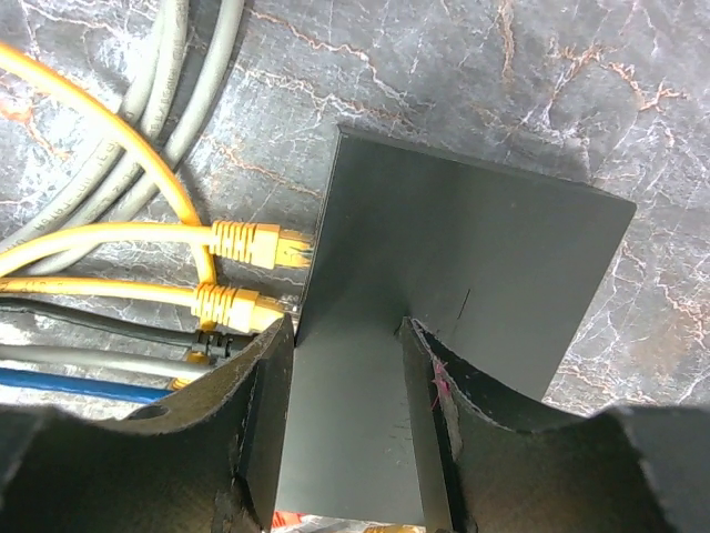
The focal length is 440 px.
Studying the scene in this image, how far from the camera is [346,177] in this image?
0.425 feet

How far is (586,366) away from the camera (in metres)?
0.20

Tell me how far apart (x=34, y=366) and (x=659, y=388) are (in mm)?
279

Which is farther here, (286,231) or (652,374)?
(652,374)

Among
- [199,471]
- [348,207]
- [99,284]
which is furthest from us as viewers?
[99,284]

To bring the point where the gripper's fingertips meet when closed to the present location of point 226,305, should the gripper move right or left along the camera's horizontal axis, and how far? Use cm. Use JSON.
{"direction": "left", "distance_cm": 4.4}

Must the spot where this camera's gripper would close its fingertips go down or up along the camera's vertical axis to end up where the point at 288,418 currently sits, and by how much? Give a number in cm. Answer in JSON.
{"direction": "down", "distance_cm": 3.6}

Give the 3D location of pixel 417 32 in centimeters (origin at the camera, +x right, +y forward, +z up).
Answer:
(2.1, 13.9, 7.5)

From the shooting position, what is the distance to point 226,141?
14.9cm

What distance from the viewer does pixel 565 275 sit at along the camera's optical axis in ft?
0.48

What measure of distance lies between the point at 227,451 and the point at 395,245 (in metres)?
0.09

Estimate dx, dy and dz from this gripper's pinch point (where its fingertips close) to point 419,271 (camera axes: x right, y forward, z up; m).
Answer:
(0.024, -0.006, 0.019)

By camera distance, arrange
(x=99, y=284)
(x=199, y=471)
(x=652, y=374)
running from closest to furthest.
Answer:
(x=199, y=471) → (x=99, y=284) → (x=652, y=374)

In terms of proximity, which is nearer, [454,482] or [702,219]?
[454,482]

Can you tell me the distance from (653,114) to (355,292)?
0.12 meters

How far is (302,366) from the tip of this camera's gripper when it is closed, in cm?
2.2

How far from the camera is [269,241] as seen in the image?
0.14 meters

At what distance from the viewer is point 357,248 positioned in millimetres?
139

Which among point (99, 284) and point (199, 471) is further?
point (99, 284)

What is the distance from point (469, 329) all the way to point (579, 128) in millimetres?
82

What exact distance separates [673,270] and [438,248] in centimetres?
11.3

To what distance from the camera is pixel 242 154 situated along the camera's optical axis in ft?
0.49

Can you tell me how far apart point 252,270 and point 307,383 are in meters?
0.05

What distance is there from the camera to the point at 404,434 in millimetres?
170

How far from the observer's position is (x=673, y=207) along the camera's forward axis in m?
0.17

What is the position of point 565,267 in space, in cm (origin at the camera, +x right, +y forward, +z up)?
(7.2, 14.7, 0.0)

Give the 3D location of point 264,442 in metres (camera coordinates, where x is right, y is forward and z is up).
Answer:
(-0.020, 0.098, -0.040)
